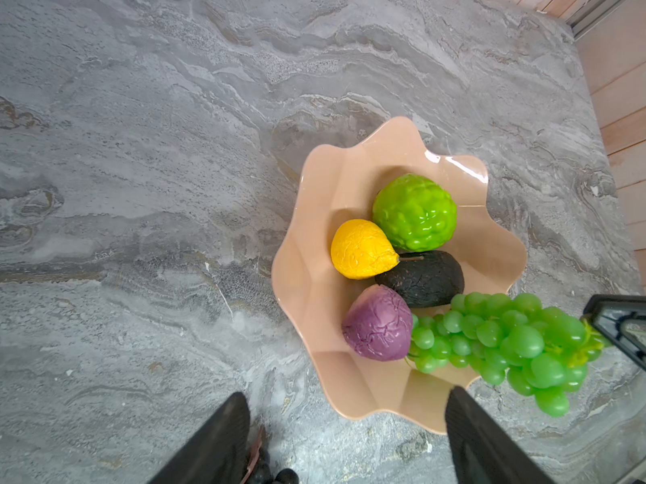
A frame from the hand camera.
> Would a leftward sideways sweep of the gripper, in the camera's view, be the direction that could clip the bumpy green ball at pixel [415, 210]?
no
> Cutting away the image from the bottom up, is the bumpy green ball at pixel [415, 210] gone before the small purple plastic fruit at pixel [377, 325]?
no
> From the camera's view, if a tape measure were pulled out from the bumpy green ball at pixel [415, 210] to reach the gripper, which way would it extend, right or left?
left
